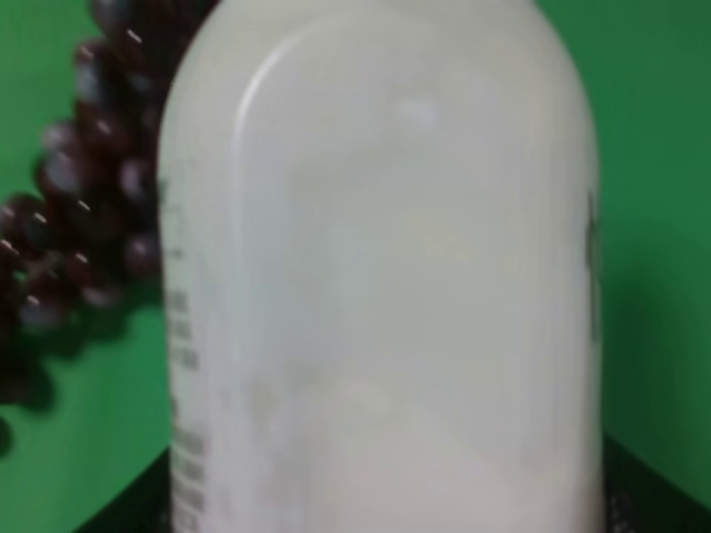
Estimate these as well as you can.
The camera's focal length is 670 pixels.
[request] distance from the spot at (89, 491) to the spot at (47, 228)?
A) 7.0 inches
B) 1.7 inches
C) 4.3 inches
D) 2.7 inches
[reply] A
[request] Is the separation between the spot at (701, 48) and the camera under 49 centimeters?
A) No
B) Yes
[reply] B
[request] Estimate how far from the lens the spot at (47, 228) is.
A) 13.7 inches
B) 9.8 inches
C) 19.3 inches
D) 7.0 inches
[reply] B
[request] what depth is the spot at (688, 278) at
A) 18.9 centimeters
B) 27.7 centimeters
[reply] B
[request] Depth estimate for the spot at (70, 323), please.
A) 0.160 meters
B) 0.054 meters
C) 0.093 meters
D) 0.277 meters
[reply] D
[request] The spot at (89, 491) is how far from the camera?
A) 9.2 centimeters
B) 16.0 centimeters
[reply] A
